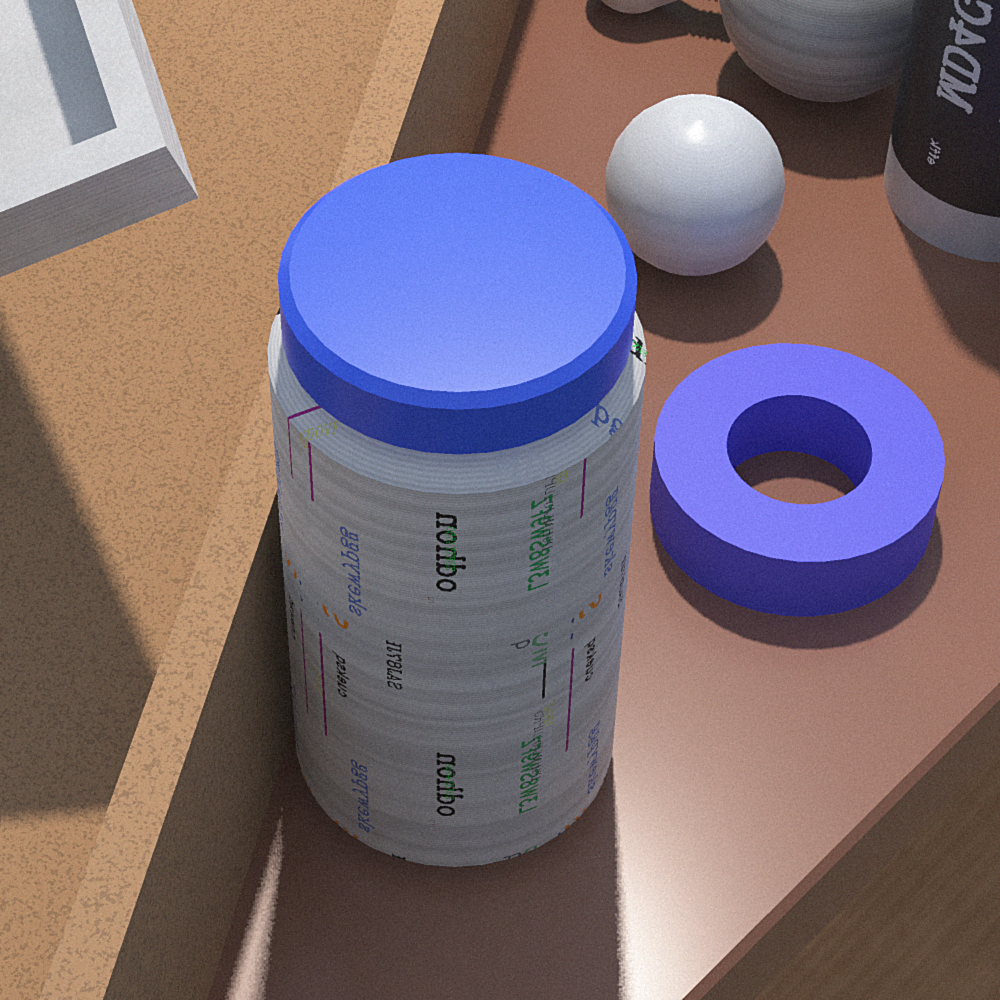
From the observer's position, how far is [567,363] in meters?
0.43

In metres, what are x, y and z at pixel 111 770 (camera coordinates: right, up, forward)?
(-0.080, -0.055, 0.542)

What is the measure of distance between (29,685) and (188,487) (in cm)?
6.2

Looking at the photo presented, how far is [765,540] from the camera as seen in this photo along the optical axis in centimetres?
56.3

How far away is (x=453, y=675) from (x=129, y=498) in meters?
0.14

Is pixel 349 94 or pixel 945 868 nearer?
pixel 349 94

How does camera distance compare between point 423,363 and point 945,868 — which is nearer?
point 423,363

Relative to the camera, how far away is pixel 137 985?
0.45 m

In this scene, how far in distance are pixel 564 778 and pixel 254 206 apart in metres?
0.20

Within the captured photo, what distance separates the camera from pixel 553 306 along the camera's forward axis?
438mm

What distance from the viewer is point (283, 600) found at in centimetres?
52.1

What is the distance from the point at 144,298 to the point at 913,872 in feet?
2.82

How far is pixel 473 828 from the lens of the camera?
515 millimetres

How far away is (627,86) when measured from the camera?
685mm

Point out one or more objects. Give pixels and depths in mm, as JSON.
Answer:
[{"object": "ball", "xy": [695, 184], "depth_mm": 609}]

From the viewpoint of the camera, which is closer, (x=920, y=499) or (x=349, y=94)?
(x=920, y=499)

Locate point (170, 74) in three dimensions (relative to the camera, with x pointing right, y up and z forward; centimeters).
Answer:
(-8.5, 10.9, 68.1)

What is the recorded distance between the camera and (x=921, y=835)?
55.52 inches
